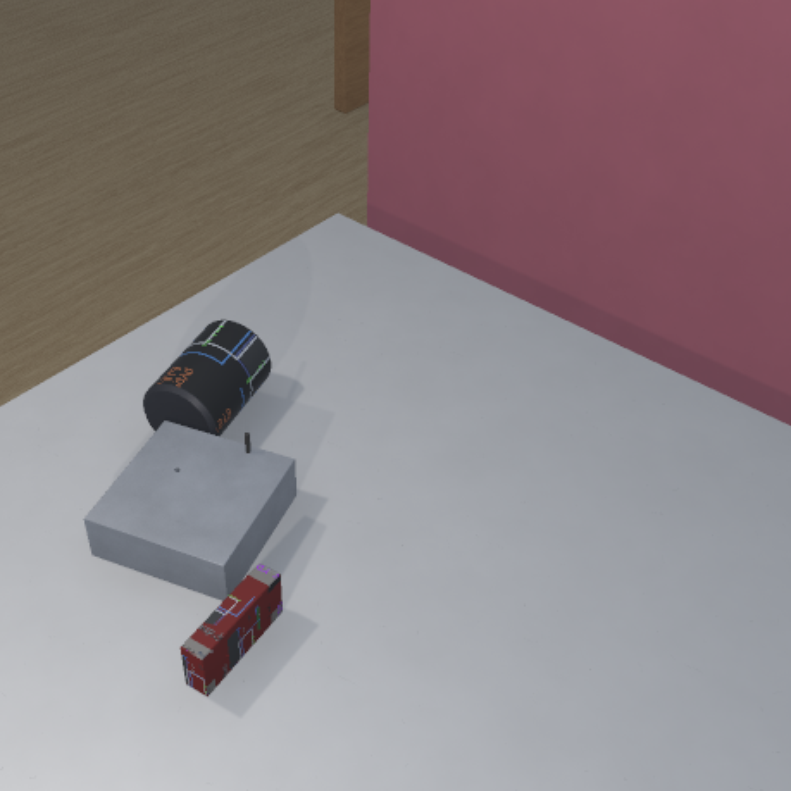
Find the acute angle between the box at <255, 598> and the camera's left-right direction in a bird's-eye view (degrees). 59
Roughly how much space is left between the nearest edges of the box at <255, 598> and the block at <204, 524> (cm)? 2.1
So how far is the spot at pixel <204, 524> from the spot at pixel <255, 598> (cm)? 8.8
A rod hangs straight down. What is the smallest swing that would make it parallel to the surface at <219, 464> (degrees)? 90
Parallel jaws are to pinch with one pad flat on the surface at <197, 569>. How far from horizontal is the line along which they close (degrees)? 0
